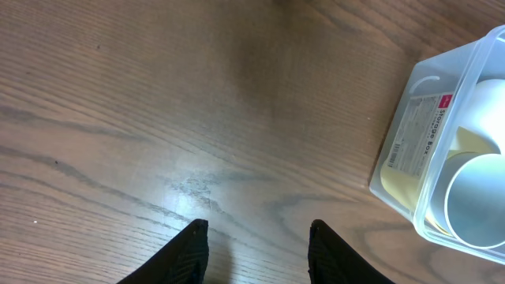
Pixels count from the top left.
- Check whether the white cup @ (467,203) sits less than 35 cm away from the jaw tips.
- Yes.
- the red-printed label @ (447,97) less than 9 cm from the end effector fingertips
- No.
- From the tips of the fingers, how far forward along the approach axis is the container @ (424,131)? No need to be exact.
- 13 cm.
- Which direction and how far sideways to align the fingertips with the container @ (424,131)? No need to be exact.
- Right 15 cm.
